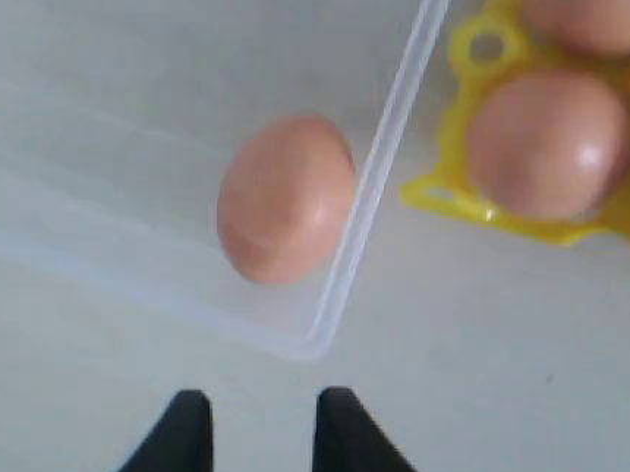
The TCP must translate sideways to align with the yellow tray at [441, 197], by 5.6 cm to the right.
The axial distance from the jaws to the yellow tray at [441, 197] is 10.8 cm.
